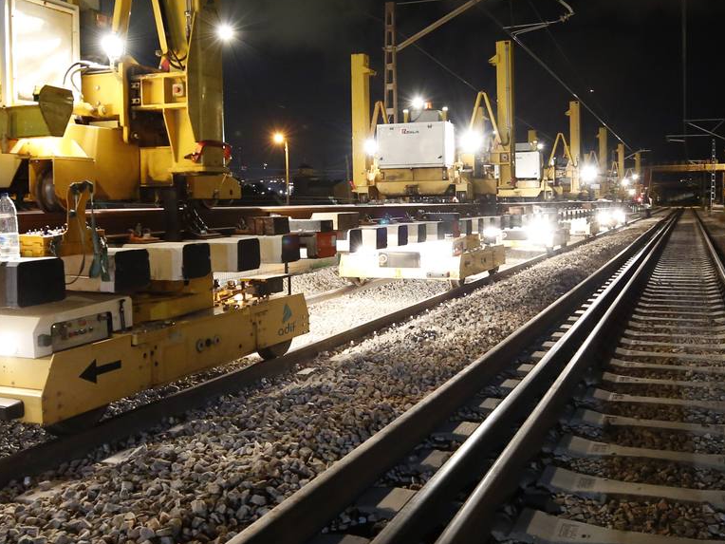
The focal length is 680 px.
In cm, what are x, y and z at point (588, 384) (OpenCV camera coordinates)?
(191, 93, 566)

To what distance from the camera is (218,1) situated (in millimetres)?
5884

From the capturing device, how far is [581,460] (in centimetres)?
407

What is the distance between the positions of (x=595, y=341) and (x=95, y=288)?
4.59 metres

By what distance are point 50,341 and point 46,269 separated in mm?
464

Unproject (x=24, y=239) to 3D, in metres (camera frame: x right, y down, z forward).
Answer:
(-2.22, -0.23, 4.66)

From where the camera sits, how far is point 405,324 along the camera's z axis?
337 inches

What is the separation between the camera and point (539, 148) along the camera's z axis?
1008 inches

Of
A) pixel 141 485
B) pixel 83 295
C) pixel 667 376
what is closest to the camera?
pixel 141 485

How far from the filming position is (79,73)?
565cm

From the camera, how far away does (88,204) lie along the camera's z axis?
15.7ft

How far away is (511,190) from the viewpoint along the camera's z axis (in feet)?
69.7

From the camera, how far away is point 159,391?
592cm

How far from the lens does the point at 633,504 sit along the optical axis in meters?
3.48

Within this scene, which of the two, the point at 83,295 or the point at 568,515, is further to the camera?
the point at 83,295

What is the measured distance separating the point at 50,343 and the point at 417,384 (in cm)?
280

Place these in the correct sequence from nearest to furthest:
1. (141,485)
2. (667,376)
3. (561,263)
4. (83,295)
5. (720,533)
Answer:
(720,533), (141,485), (83,295), (667,376), (561,263)

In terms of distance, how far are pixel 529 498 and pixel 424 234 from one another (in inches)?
256

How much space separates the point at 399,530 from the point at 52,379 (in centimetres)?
227

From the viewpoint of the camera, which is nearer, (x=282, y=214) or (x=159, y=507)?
(x=159, y=507)

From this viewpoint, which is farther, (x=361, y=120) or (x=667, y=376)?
(x=361, y=120)

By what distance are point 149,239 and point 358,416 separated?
2.18 m

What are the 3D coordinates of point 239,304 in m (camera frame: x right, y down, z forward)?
(-1.12, 0.28, 6.46)
